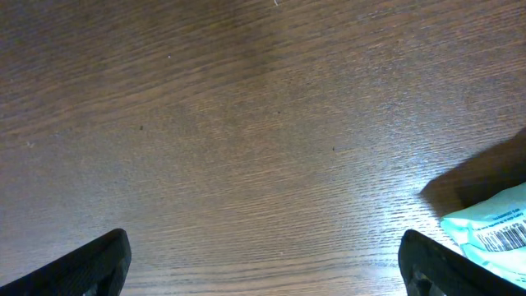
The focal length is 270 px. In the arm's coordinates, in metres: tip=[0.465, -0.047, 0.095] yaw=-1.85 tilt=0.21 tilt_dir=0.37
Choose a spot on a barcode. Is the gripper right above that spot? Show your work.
Barcode: pixel (505, 239)
Where the gripper would land: (279, 159)
Error right in the picture ≈ 0.133 m
Error up in the picture ≈ -0.032 m
Picture right, in the arm's axes = (cos(yaw), sin(yaw)) = (cos(-1.85), sin(-1.85)) = (-0.276, -0.961)
Picture up, in the arm's axes = (-sin(yaw), cos(yaw)) = (0.961, -0.276)
Move = error right × picture right + error up × picture up = 0.133 × (-0.276, -0.961) + (-0.032) × (0.961, -0.276) = (-0.067, -0.119) m
Target = tip + move = (0.465, -0.047) + (-0.067, -0.119) = (0.398, -0.166) m
Length of the move = √((-0.067)² + (-0.119)²) = 0.137 m
Lined up (within 0.02 m)? 0.137 ≥ 0.02, so no
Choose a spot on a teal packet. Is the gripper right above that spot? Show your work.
Teal packet: pixel (485, 227)
Where the gripper would land: (279, 159)
Error right in the picture ≈ 0.125 m
Error up in the picture ≈ -0.027 m
Picture right, in the arm's axes = (cos(yaw), sin(yaw)) = (cos(-1.85), sin(-1.85)) = (-0.276, -0.961)
Picture up, in the arm's axes = (-sin(yaw), cos(yaw)) = (0.961, -0.276)
Move = error right × picture right + error up × picture up = 0.125 × (-0.276, -0.961) + (-0.027) × (0.961, -0.276) = (-0.060, -0.113) m
Target = tip + move = (0.465, -0.047) + (-0.060, -0.113) = (0.405, -0.160) m
Length of the move = √((-0.060)² + (-0.113)²) = 0.128 m
Lined up (within 0.02 m)? 0.128 ≥ 0.02, so no
